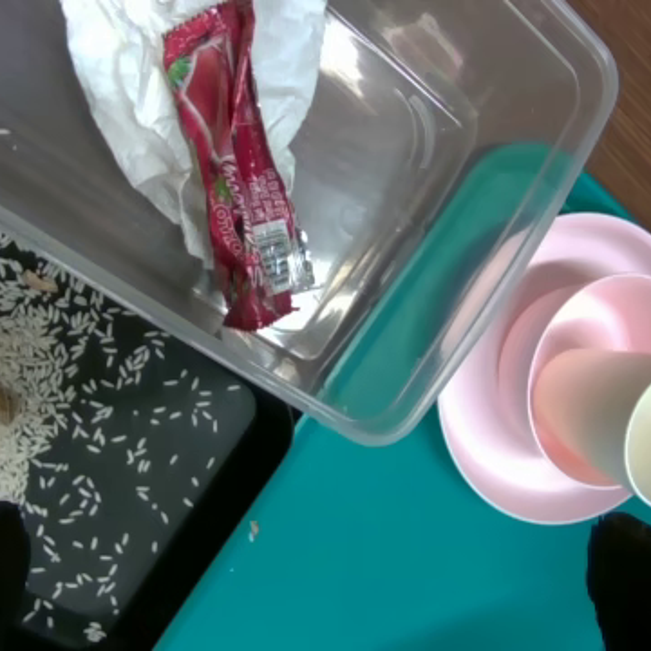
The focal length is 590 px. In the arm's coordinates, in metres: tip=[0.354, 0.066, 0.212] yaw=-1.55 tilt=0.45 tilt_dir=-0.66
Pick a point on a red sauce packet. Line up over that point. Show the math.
Red sauce packet: at (210, 42)
Going straight down, the gripper lands at: (188, 345)
Offset right in the image ≈ 0.007 m
Offset up in the image ≈ 0.134 m
Image right, in the arm's axes = (cos(yaw), sin(yaw)) = (cos(-1.55), sin(-1.55)) = (0.021, -1.000)
Image up, in the arm's axes = (-sin(yaw), cos(yaw)) = (1.000, 0.021)
Move = offset right · image right + offset up · image up = 0.007 · (0.021, -1.000) + 0.134 · (1.000, 0.021) = (0.134, -0.004) m
New position = tip + move = (0.354, 0.066) + (0.134, -0.004) = (0.488, 0.062) m
Length of the move = √(0.134² + (-0.004)²) = 0.134 m
Lined up before moving (within 0.02 m)? 0.134 ≥ 0.02, so no
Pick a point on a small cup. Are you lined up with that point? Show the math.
Small cup: at (648, 413)
Going straight down, the gripper lands at: (188, 345)
Offset right in the image ≈ 0.217 m
Offset up in the image ≈ -0.029 m
Image right, in the arm's axes = (cos(yaw), sin(yaw)) = (cos(-1.55), sin(-1.55)) = (0.021, -1.000)
Image up, in the arm's axes = (-sin(yaw), cos(yaw)) = (1.000, 0.021)
Move = offset right · image right + offset up · image up = 0.217 · (0.021, -1.000) + (-0.029) · (1.000, 0.021) = (-0.024, -0.218) m
New position = tip + move = (0.354, 0.066) + (-0.024, -0.218) = (0.330, -0.152) m
Length of the move = √((-0.024)² + (-0.218)²) = 0.219 m
Lined up (within 0.02 m)? 0.219 ≥ 0.02, so no
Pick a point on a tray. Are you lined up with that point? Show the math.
Tray: at (384, 563)
Going straight down, the gripper lands at: (188, 345)
Offset right in the image ≈ 0.113 m
Offset up in the image ≈ -0.133 m
Image right, in the arm's axes = (cos(yaw), sin(yaw)) = (cos(-1.55), sin(-1.55)) = (0.021, -1.000)
Image up, in the arm's axes = (-sin(yaw), cos(yaw)) = (1.000, 0.021)
Move = offset right · image right + offset up · image up = 0.113 · (0.021, -1.000) + (-0.133) · (1.000, 0.021) = (-0.131, -0.116) m
New position = tip + move = (0.354, 0.066) + (-0.131, -0.116) = (0.223, -0.050) m
Length of the move = √((-0.131)² + (-0.116)²) = 0.175 m
Lined up (within 0.02 m)? 0.175 ≥ 0.02, so no
